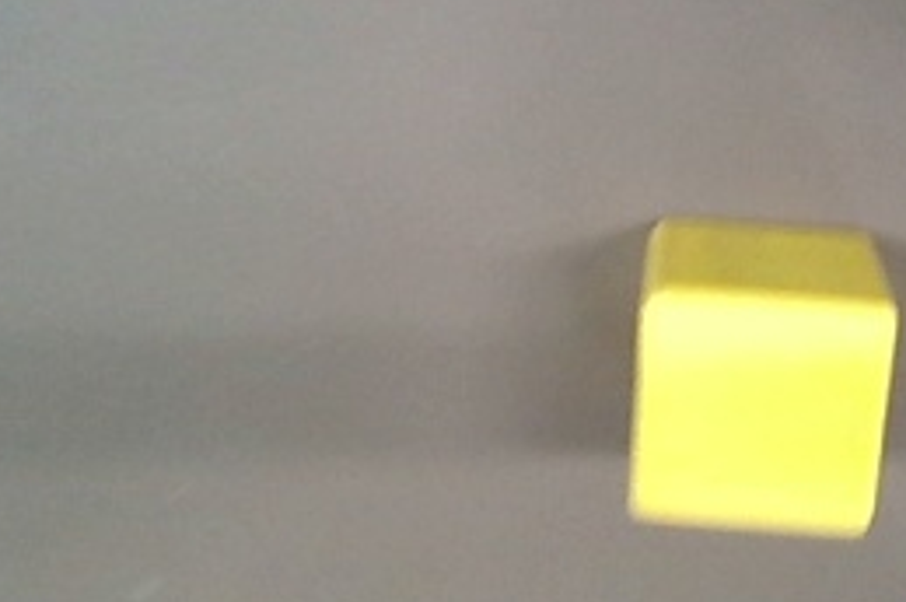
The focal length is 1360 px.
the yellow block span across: 4.9 centimeters
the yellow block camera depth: 26.6 centimeters
